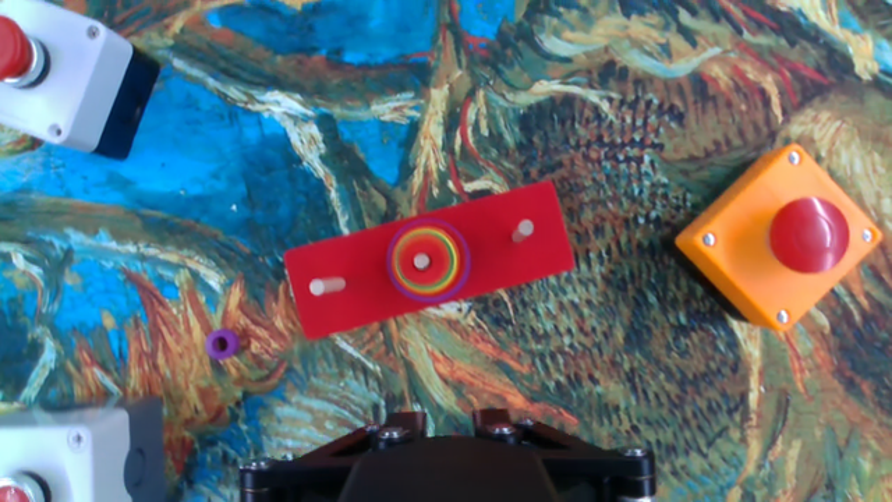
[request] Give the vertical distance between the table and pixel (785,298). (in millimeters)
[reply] ~62 millimeters.
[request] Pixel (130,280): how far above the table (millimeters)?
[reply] ~0 millimeters.
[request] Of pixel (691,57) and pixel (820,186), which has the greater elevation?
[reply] Pixel (820,186).
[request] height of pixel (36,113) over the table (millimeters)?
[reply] ~67 millimeters.
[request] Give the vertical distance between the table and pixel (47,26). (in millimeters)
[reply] ~67 millimeters.
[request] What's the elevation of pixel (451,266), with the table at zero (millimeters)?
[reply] ~42 millimeters.
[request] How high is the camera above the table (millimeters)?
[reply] ~404 millimeters.
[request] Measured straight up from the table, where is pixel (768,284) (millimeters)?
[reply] ~62 millimeters.
